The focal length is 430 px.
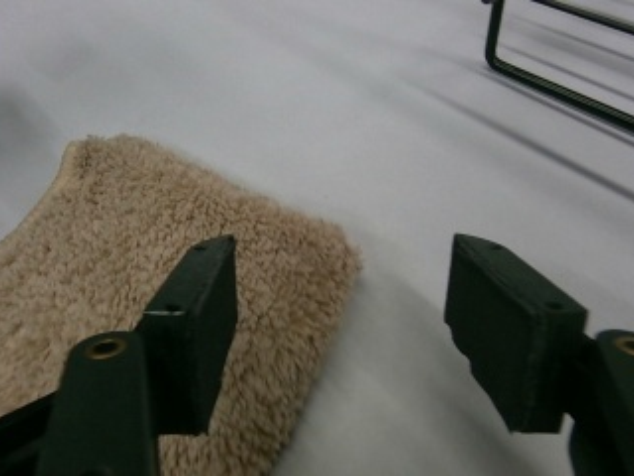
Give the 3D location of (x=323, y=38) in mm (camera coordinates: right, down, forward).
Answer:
(3, -95, 204)

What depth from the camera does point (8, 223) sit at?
180 mm

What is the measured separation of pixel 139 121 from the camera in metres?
0.198

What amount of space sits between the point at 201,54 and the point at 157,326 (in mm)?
187

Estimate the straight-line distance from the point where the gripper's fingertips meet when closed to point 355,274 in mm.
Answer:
26

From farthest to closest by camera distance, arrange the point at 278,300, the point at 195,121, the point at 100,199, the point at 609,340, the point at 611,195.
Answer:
1. the point at 195,121
2. the point at 100,199
3. the point at 611,195
4. the point at 278,300
5. the point at 609,340

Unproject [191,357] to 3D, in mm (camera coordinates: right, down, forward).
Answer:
(-20, 19, 67)

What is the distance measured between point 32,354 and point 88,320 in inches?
0.80

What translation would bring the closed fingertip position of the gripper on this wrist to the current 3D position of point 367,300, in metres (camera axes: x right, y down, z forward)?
(0.010, 0.013, 0.023)

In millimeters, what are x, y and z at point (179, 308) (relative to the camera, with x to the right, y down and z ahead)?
(-22, 11, 68)

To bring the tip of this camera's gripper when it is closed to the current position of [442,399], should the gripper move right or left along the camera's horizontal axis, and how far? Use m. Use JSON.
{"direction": "right", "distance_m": 0.028}

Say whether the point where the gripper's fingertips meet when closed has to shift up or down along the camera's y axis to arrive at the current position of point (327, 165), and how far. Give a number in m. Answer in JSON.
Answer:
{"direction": "up", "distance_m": 0.034}

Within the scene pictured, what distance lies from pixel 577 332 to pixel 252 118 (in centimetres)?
15.2

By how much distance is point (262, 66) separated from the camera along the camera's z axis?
20.2 cm

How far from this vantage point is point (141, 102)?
0.205m

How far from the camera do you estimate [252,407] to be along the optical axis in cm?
11.3

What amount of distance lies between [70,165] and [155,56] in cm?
8.5

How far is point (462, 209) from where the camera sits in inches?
5.75

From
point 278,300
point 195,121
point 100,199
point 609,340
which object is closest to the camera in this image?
point 609,340

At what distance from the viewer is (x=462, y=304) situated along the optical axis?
9.1 cm

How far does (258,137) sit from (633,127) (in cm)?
13.6

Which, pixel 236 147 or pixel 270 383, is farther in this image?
pixel 236 147

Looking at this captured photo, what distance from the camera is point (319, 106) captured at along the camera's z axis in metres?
0.182

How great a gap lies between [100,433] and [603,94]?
187 millimetres

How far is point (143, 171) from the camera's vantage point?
16.4 centimetres

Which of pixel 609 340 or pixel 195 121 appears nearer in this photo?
pixel 609 340

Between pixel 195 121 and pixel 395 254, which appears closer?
pixel 395 254
